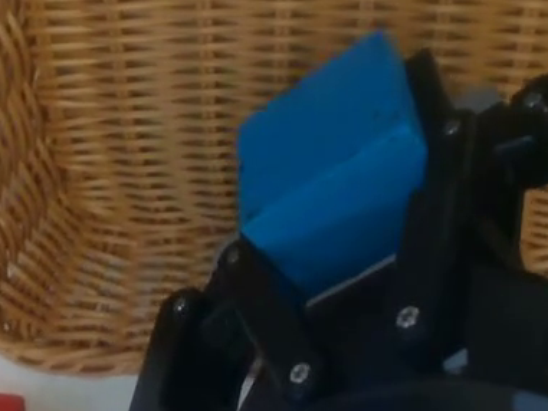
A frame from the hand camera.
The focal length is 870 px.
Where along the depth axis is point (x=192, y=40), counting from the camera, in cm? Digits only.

29.4

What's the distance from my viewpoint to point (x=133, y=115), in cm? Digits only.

30.9

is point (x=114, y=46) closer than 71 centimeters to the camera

yes

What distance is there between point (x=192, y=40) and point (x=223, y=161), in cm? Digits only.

4.6

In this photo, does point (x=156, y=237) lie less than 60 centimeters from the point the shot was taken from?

yes

